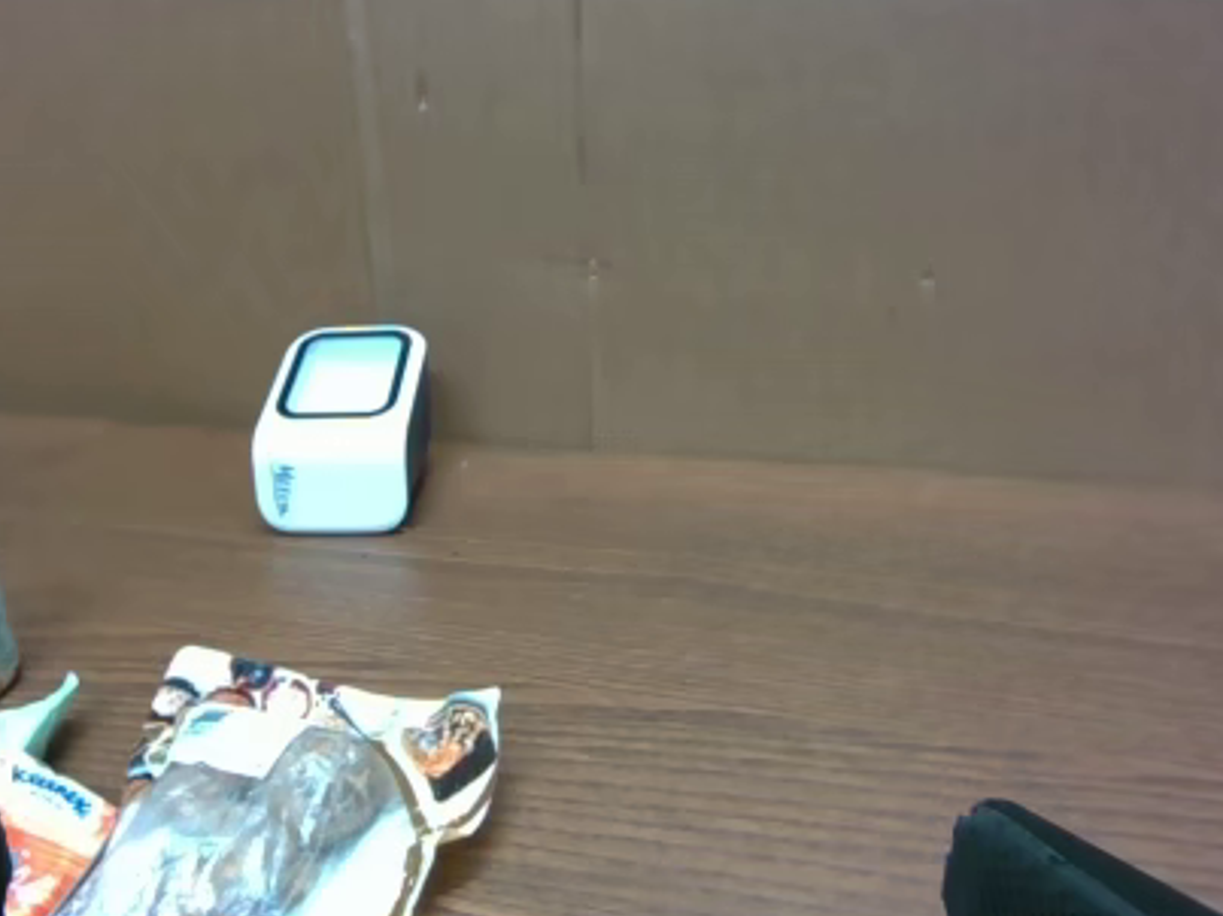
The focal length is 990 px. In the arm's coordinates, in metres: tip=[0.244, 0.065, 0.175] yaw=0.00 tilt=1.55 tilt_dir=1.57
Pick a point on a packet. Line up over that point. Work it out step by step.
Packet: at (304, 781)
Going straight down, the gripper lands: below the image
Gap right in the image ≈ -0.074 m
Gap up in the image ≈ 0.190 m
Image right, in the arm's axes = (cos(yaw), sin(yaw)) = (cos(0.00), sin(0.00)) = (1.000, 0.000)
Image up, in the arm's axes = (-sin(yaw), cos(yaw)) = (0.000, 1.000)
Move = gap right * image right + gap up * image up = -0.074 * (1.000, 0.000) + 0.190 * (0.000, 1.000) = (-0.074, 0.190) m
Target = tip + move = (0.244, 0.065) + (-0.074, 0.190) = (0.170, 0.255) m
Distance to move = sqrt((-0.074)^2 + 0.190^2) = 0.204 m
Lined up to begin with (within 0.02 m)? 0.204 >= 0.02, so no
